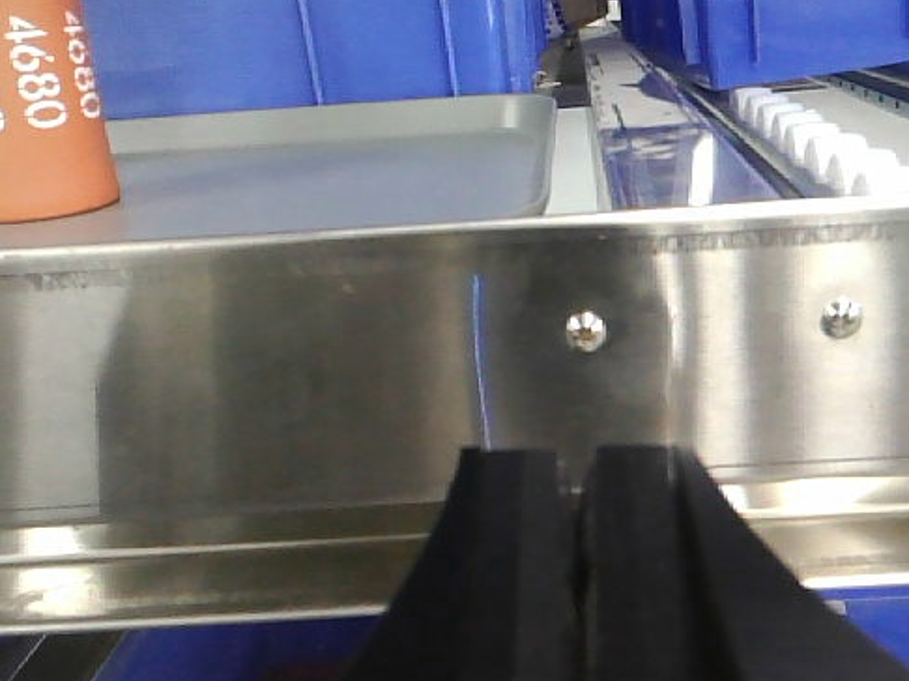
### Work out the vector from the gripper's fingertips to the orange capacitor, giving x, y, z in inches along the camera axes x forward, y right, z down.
(7.4, -6.8, -2.4)

